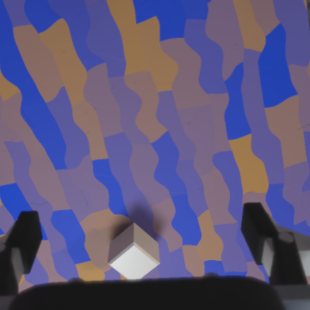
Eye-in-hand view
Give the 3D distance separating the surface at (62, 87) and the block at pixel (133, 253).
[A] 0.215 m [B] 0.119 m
[B]
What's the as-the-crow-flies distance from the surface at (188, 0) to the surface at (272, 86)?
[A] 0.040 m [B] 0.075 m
[B]
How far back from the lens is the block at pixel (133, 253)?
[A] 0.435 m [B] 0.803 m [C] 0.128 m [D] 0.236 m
[D]
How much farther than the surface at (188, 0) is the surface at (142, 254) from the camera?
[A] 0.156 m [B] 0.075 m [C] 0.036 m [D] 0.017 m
[C]
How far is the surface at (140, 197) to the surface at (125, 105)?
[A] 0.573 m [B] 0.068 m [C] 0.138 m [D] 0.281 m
[B]
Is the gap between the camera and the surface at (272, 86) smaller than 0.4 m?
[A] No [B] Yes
[B]
